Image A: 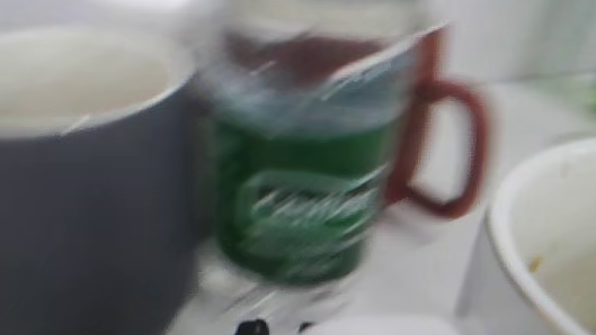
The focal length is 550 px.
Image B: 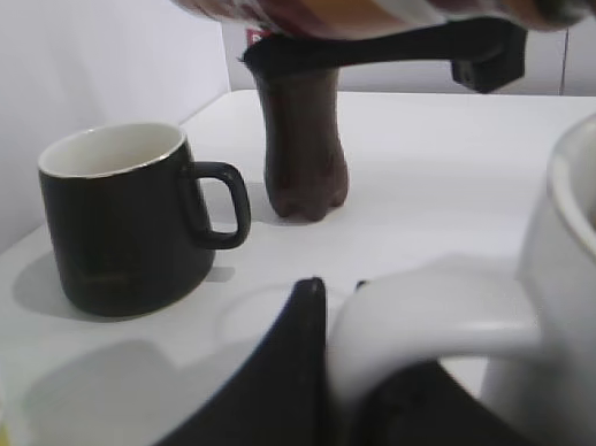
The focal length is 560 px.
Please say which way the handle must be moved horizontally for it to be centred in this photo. Right
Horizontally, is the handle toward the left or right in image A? Right
